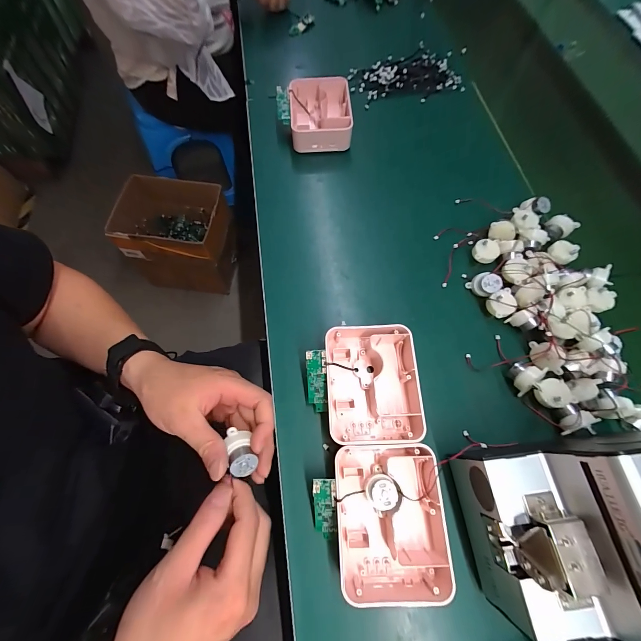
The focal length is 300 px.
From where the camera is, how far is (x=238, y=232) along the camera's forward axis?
1082 millimetres

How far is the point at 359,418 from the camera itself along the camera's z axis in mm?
345

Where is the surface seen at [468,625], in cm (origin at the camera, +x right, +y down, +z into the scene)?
(13.6, 28.1, 27.5)

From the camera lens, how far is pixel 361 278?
416 millimetres

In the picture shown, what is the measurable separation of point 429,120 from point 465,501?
0.57m

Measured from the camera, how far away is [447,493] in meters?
0.32

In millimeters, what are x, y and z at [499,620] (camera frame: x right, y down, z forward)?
(165, 278, 276)

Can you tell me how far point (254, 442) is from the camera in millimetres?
250

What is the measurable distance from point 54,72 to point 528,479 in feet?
6.66

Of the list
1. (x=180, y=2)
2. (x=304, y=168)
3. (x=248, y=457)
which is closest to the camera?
(x=248, y=457)

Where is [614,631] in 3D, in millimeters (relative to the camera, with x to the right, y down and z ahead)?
(211, 225, 217)

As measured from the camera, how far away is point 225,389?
0.27 meters

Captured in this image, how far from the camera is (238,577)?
20.1 cm

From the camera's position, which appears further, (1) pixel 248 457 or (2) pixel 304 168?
(2) pixel 304 168

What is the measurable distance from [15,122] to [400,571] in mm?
1797

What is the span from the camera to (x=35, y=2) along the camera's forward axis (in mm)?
1207

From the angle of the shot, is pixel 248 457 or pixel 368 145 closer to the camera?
pixel 248 457

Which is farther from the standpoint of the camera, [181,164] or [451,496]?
[181,164]

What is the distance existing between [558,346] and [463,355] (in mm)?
100

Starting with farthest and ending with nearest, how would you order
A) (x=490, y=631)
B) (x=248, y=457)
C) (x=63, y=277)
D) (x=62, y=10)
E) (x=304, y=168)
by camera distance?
(x=62, y=10) → (x=304, y=168) → (x=63, y=277) → (x=490, y=631) → (x=248, y=457)

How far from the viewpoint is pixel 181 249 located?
0.92 m

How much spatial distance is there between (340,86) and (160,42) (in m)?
0.51

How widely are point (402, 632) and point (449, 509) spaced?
115mm
